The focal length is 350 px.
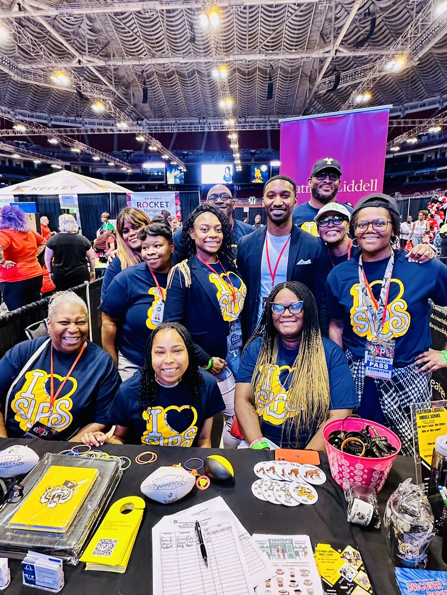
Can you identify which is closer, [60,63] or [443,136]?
[60,63]

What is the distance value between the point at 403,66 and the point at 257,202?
12570 mm

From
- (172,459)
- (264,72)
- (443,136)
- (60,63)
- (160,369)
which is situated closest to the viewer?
(172,459)

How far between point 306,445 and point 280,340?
46 centimetres

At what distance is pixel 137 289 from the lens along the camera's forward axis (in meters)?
2.11

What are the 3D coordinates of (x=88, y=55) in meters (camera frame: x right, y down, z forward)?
(-3.24, -5.81, 8.36)

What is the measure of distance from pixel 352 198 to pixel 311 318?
6.49 ft

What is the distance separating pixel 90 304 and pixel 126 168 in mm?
20370

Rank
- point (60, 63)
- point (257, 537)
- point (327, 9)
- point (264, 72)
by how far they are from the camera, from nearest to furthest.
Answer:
point (257, 537), point (327, 9), point (60, 63), point (264, 72)

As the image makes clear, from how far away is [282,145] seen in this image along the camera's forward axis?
3271mm

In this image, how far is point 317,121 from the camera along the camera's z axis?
3090mm

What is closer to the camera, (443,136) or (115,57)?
(115,57)

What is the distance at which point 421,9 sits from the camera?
6.68 meters

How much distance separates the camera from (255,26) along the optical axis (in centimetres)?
724

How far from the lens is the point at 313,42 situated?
813 cm

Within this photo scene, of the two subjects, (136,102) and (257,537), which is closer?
(257,537)

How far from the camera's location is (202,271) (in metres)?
2.00

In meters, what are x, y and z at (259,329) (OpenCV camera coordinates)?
(0.18, 0.16, 1.74)

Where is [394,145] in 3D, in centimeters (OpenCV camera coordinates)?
(874, -782, 1784)

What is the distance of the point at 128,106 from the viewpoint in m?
13.5

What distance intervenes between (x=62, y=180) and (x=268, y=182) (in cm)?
501

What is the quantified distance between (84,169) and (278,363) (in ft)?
87.3

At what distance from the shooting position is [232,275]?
211 cm
